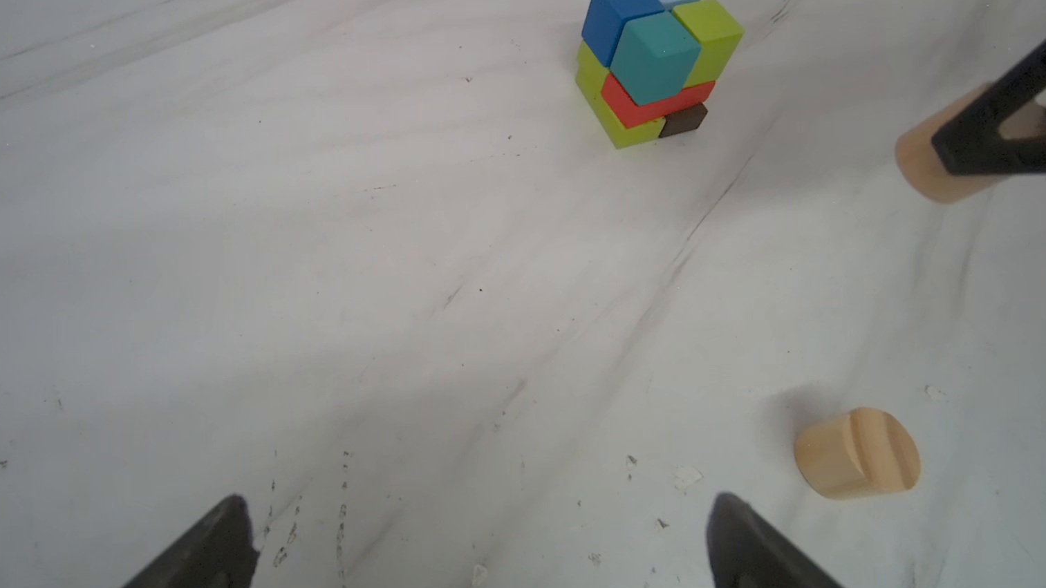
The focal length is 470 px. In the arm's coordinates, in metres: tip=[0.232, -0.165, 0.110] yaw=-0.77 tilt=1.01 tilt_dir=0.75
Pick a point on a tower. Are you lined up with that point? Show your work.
Tower: at (659, 57)
Going straight down, the gripper lands at: (455, 544)
Offset right in the picture ≈ 0.098 m
Offset up in the picture ≈ 0.199 m
Picture right, in the arm's axes = (cos(yaw), sin(yaw)) = (cos(-0.77), sin(-0.77)) = (0.718, -0.696)
Picture up, in the arm's axes = (-sin(yaw), cos(yaw)) = (0.696, 0.718)
Move = offset right × picture right + offset up × picture up = 0.098 × (0.718, -0.696) + 0.199 × (0.696, 0.718) = (0.209, 0.075) m
Goal = tip + move = (0.232, -0.165) + (0.209, 0.075) = (0.441, -0.090) m
Distance to move = √(0.209² + 0.075²) = 0.222 m
Lined up (within 0.02 m)? 0.222 ≥ 0.02, so no
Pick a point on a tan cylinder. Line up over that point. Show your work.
Tan cylinder: at (925, 171)
Going straight down, the gripper lands at: (455, 544)
Offset right in the picture ≈ 0.161 m
Offset up in the picture ≈ 0.103 m
Picture right, in the arm's axes = (cos(yaw), sin(yaw)) = (cos(-0.77), sin(-0.77)) = (0.718, -0.696)
Picture up, in the arm's axes = (-sin(yaw), cos(yaw)) = (0.696, 0.718)
Move = offset right × picture right + offset up × picture up = 0.161 × (0.718, -0.696) + 0.103 × (0.696, 0.718) = (0.187, -0.038) m
Goal = tip + move = (0.232, -0.165) + (0.187, -0.038) = (0.419, -0.203) m
Distance to move = √(0.187² + (-0.038)²) = 0.191 m
Already lined up (within 0.02 m)? 0.191 ≥ 0.02, so no
